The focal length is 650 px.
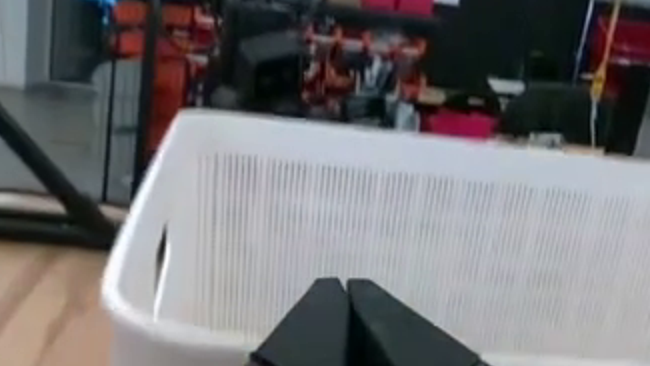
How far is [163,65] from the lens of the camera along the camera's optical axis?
2.449m

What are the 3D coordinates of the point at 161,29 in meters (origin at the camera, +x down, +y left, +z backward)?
(-0.587, 0.631, -2.437)

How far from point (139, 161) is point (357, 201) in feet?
7.261

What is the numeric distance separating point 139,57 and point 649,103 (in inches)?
75.94

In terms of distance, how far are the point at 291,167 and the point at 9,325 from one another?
30.7cm

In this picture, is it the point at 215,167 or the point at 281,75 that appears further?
the point at 281,75

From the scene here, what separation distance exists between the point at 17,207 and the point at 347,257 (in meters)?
0.524

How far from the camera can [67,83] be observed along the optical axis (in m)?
4.953

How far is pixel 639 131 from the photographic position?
8.136ft

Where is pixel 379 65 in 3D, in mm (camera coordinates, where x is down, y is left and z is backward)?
(-400, -177, -2225)

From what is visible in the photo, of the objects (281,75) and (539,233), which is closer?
(539,233)

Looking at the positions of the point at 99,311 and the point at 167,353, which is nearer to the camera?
the point at 167,353

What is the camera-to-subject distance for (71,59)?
486.1 centimetres

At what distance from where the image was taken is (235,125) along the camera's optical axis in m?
0.387

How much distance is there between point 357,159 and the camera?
0.403 metres

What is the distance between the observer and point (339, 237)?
1.342 feet

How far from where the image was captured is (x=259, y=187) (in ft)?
1.297

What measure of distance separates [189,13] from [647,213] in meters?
2.159

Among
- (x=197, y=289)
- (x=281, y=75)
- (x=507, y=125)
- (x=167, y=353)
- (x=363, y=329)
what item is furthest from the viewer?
(x=507, y=125)

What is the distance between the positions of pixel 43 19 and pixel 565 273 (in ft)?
16.750

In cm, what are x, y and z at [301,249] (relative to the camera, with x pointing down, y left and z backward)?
(4.1, 1.6, -40.5)

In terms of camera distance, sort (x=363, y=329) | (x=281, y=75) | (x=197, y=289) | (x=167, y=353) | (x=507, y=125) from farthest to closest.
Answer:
(x=507, y=125) > (x=281, y=75) > (x=197, y=289) > (x=167, y=353) > (x=363, y=329)

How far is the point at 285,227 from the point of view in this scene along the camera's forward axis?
0.401m
